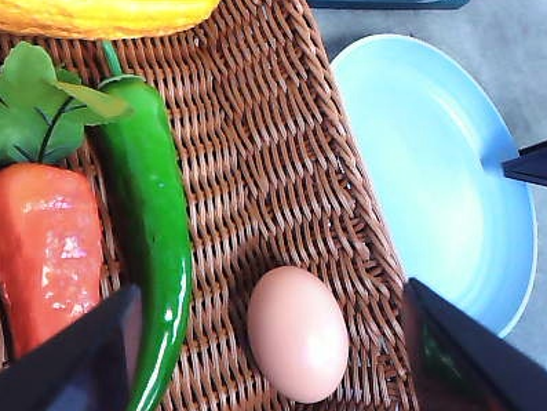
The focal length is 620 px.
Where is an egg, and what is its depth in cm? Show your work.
Position in the image: (298, 334)
Edge pixels: (280, 266), (314, 401)
Size in the image = √((314 − 280)² + (401 − 266)²) = 139 px
True size ≈ 6.0 cm
Depth = focal length × true size / size in the image = 620 × 6.0 / 139 = 26.8 cm
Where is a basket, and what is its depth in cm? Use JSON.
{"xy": [277, 134], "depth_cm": 31.8}
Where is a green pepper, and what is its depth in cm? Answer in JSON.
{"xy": [150, 232], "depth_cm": 25.6}
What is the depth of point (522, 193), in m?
0.46
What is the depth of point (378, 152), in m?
0.41
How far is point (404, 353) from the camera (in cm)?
29.2
